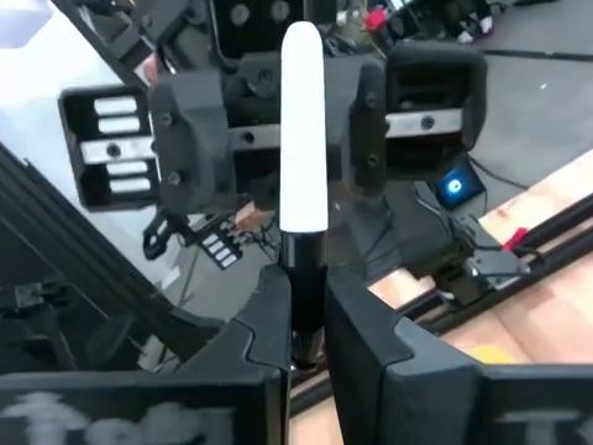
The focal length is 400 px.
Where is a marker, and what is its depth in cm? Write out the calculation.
Location: (303, 100)
Edges: (279, 195), (326, 195)
Span in the image = 326 - 279 = 47 px
True span: about 1.2 cm
Depth = focal length * true span / span in the image = 400 * 1.2 / 47 = 10.2 cm
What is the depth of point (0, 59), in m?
3.343
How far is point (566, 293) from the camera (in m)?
0.494
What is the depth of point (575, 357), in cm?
43.3
